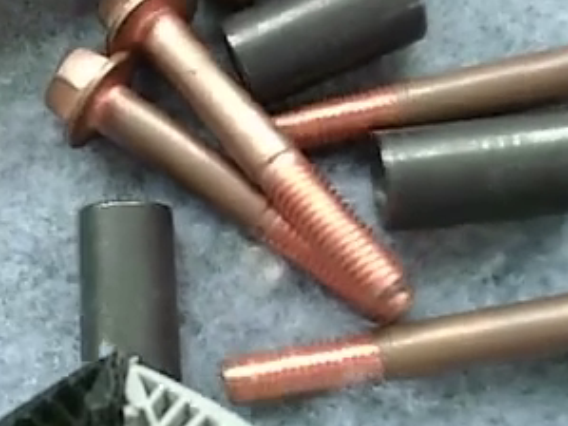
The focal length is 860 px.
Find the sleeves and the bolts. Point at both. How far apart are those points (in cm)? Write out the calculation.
Sleeves: pixel (481, 166), depth ~ 14.3 cm
Bolts: pixel (253, 134), depth ~ 15.0 cm
Gap in the image plane ~ 3.8 cm
Depth gap = 15.0 - 14.3 = 0.7 cm
Distance = sqrt(gap in the image plane**2 + depth gap**2) = sqrt(3.8**2 + 0.7**2) = 3.9 cm
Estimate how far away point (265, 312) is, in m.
0.159
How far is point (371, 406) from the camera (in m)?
0.153
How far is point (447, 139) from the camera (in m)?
0.145
